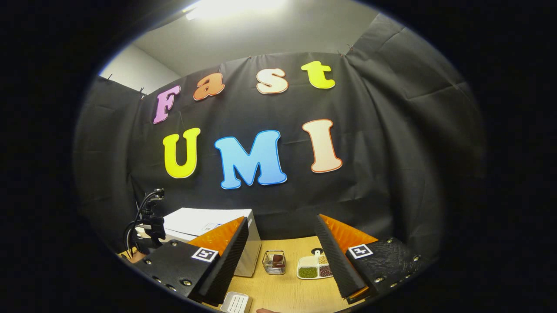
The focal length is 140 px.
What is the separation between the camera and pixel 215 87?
0.686m

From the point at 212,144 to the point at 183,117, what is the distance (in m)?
0.320

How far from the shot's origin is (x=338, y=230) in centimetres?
10.1

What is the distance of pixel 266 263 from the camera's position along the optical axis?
1.232 feet

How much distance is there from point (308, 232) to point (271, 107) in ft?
2.626

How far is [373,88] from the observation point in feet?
1.938

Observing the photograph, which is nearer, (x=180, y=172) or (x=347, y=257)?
(x=347, y=257)

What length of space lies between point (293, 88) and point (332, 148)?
1.459ft

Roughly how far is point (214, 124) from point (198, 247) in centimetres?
74.7

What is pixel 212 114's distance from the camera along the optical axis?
686 millimetres

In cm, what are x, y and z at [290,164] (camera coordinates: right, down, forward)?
(5.4, 3.0, 69.0)

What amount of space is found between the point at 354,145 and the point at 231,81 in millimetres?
839

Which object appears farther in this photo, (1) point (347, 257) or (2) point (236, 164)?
(2) point (236, 164)

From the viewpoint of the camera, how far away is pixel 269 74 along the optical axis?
70.5 cm

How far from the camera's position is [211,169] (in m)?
0.683

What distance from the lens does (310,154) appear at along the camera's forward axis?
0.688 metres

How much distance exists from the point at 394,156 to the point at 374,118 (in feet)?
0.897

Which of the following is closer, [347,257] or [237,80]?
[347,257]

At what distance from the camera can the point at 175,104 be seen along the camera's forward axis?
0.682 meters

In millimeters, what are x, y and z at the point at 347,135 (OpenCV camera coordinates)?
(369, -149, 679)

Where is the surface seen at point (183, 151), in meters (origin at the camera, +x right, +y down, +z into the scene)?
(-0.558, -0.056, 0.670)
